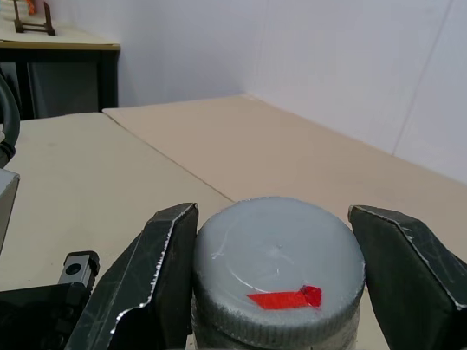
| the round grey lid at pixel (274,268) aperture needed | 0.04 meters |
